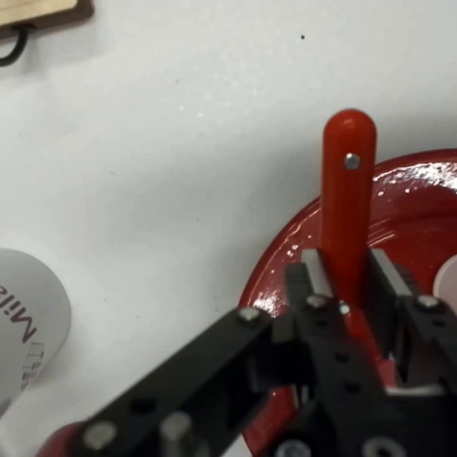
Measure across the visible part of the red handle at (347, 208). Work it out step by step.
Actual size: about 1.6 cm
Endpoints: (321, 206), (370, 210)
Size in the image = sqrt((370 - 321)^2 + (210 - 206)^2) = 49 px
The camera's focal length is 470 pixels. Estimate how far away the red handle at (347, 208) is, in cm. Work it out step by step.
Distance = focal length * actual size / size in the image = 470 * 1.6 / 49 = 15.3 cm
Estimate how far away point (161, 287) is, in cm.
29.1
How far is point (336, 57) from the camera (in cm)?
26.3
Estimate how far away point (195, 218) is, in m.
0.282
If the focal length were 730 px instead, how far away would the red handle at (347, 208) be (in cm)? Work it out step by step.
Distance = focal length * actual size / size in the image = 730 * 1.6 / 49 = 23.8 cm
